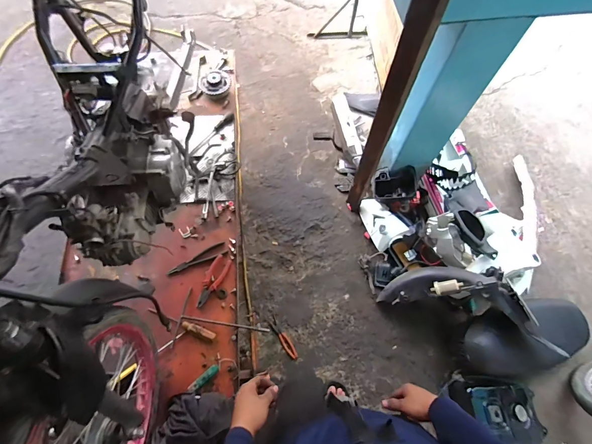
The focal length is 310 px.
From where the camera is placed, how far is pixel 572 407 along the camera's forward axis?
1.348 m

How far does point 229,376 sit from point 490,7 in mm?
1609

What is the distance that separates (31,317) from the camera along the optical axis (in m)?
0.459

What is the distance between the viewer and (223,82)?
4.301 feet

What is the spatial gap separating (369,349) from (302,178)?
35.51 inches

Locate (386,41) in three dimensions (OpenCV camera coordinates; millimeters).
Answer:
(444, -886, 1507)

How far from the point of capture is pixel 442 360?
1.354m

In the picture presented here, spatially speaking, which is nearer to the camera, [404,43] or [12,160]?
[404,43]

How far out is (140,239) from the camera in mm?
742

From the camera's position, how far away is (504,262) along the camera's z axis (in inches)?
56.26

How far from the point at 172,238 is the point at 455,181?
1.278 m

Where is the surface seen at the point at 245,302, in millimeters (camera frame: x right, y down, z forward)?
(-233, 374, 1431)

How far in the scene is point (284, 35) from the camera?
210.0cm

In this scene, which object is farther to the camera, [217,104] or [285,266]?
[285,266]

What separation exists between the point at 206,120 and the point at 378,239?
945 mm

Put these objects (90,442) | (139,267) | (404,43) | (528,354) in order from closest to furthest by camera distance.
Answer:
1. (90,442)
2. (404,43)
3. (139,267)
4. (528,354)

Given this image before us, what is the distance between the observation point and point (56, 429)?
0.632 meters

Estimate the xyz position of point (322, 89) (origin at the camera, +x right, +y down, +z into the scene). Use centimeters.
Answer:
(16.7, -83.8, 194.0)

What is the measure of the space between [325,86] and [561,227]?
155.0 cm

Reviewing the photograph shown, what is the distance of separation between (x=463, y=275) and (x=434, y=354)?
1.304 feet

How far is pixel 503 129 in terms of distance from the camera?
192.3cm

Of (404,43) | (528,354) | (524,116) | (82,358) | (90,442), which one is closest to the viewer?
(82,358)

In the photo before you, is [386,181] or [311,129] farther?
[311,129]
